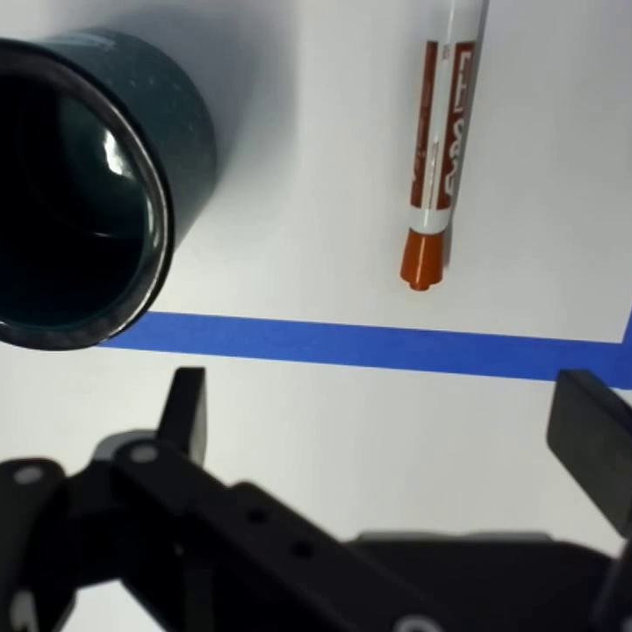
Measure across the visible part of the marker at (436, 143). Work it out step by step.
Actual span ≈ 1.9 cm
Opposite edges: (415, 140), (463, 147)
Apparent span = √((463 - 415)² + (147 - 140)²) = 49 px
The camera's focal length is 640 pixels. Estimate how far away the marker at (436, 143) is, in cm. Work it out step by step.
Distance = focal length · actual span / apparent span = 640 · 1.9 / 49 = 24.8 cm
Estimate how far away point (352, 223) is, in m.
0.29
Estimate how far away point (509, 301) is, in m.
0.29
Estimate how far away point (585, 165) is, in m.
0.26
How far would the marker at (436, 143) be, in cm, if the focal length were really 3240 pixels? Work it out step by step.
Distance = focal length · actual span / apparent span = 3240 · 1.9 / 49 = 125.6 cm
